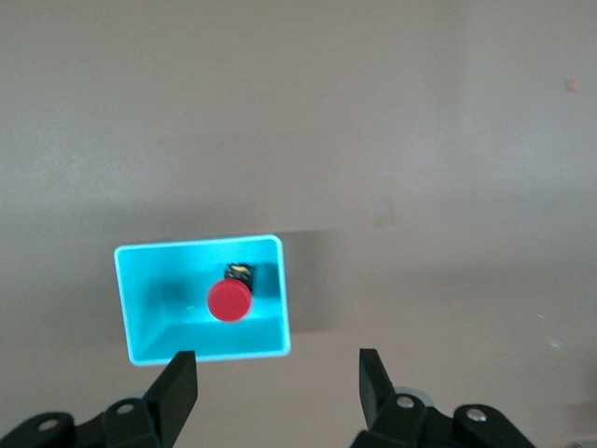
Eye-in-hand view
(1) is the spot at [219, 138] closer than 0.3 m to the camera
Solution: no
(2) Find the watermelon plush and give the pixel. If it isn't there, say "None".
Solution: None
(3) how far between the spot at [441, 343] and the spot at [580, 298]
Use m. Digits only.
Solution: 0.160
